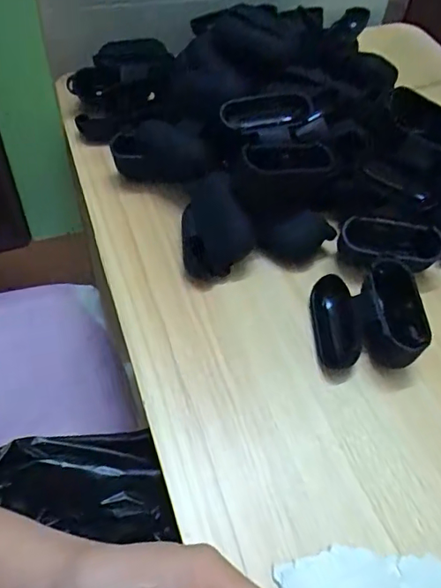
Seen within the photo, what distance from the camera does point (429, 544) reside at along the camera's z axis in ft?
0.888

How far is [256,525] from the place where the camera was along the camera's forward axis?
0.274m

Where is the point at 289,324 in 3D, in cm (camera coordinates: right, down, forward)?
(4.5, 2.0, 34.0)

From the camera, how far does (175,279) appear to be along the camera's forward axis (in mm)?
354

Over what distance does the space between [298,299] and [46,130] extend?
0.462 m

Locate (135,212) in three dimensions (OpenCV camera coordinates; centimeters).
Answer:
(-6.3, -6.1, 38.6)

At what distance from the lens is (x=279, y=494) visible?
0.286 metres

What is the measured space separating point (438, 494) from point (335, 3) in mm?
504

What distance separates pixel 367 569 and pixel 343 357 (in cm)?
11.3

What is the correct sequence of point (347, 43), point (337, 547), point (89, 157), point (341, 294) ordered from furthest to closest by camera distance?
point (347, 43) → point (89, 157) → point (341, 294) → point (337, 547)

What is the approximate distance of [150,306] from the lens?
0.348m

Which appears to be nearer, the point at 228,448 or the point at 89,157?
the point at 228,448

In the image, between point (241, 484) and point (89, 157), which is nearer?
point (241, 484)

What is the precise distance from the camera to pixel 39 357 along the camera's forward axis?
0.503 meters

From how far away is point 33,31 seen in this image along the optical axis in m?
0.475

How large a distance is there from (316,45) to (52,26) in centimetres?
24.3

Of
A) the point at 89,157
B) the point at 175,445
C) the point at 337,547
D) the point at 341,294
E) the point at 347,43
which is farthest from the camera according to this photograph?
the point at 347,43

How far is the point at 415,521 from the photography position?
277 mm

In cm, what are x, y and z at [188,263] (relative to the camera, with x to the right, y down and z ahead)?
(-2.2, -2.1, 35.2)

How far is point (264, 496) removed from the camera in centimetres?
28.5

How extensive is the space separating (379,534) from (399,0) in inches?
21.84

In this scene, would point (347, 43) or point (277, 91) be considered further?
point (347, 43)

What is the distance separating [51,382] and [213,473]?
263mm
